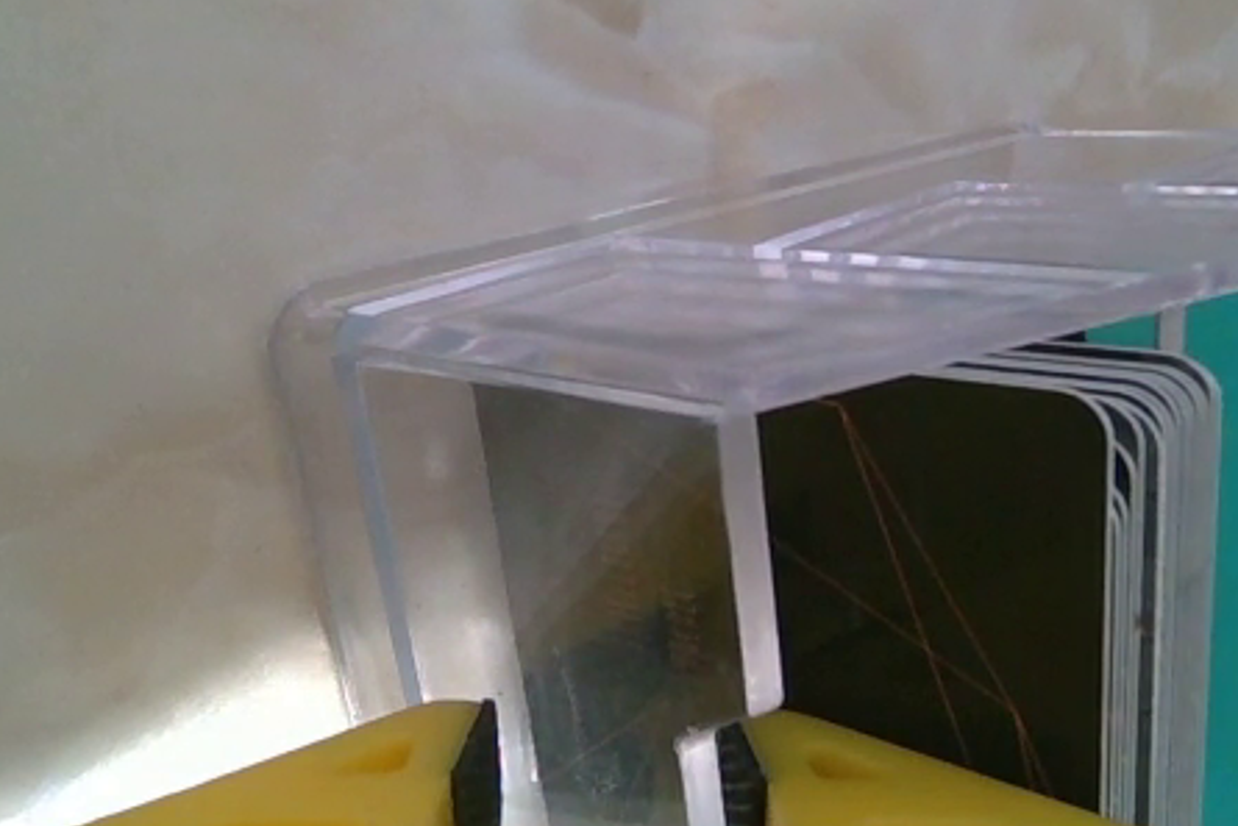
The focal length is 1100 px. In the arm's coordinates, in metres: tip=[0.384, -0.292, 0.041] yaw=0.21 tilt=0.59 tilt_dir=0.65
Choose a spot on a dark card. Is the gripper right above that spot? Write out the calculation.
Dark card: at (955, 546)
Spot straight below the gripper: (591, 740)
Offset right in the picture ≈ 0.013 m
Offset up in the picture ≈ 0.025 m
Picture right, in the arm's axes = (cos(yaw), sin(yaw)) = (cos(0.21), sin(0.21)) = (0.978, 0.208)
Picture up, in the arm's axes = (-sin(yaw), cos(yaw)) = (-0.208, 0.978)
Move = offset right * picture right + offset up * picture up = 0.013 * (0.978, 0.208) + 0.025 * (-0.208, 0.978) = (0.008, 0.027) m
Goal = tip + move = (0.384, -0.292) + (0.008, 0.027) = (0.392, -0.265) m
Distance to move = sqrt(0.008^2 + 0.027^2) = 0.028 m
Lined up (within 0.02 m)? 0.028 >= 0.02, so no
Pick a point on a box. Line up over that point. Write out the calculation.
Box: at (899, 273)
Spot straight below the gripper: (591, 740)
Offset right in the picture ≈ 0.029 m
Offset up in the picture ≈ 0.040 m
Picture right, in the arm's axes = (cos(yaw), sin(yaw)) = (cos(0.21), sin(0.21)) = (0.978, 0.208)
Picture up, in the arm's axes = (-sin(yaw), cos(yaw)) = (-0.208, 0.978)
Move = offset right * picture right + offset up * picture up = 0.029 * (0.978, 0.208) + 0.040 * (-0.208, 0.978) = (0.020, 0.045) m
Goal = tip + move = (0.384, -0.292) + (0.020, 0.045) = (0.404, -0.247) m
Distance to move = sqrt(0.020^2 + 0.045^2) = 0.049 m
Lined up to begin with (within 0.02 m)? 0.049 >= 0.02, so no
